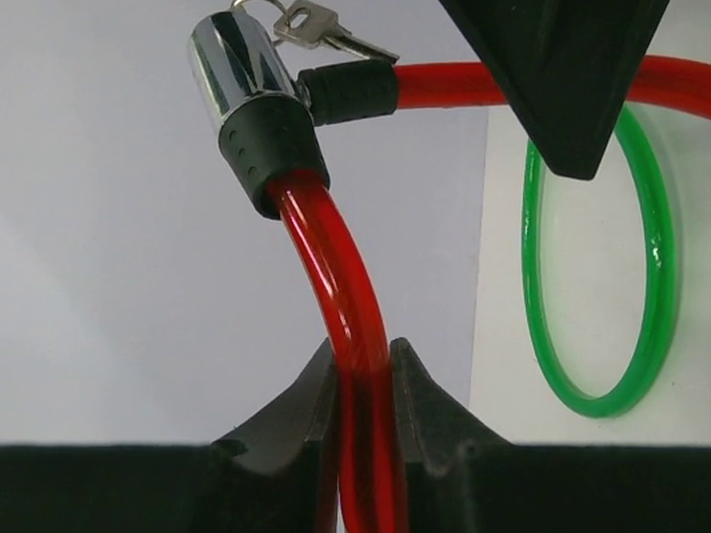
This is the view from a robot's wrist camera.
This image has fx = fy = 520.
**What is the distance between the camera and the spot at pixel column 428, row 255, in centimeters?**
~58.1 cm

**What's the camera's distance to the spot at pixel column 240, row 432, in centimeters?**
~8.2 cm

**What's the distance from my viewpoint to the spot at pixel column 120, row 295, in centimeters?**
~57.6 cm

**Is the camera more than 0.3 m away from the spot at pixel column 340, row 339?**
No

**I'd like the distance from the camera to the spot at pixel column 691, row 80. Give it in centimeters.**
~12.9 cm

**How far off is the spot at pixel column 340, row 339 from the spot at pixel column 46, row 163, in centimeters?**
~55.5 cm

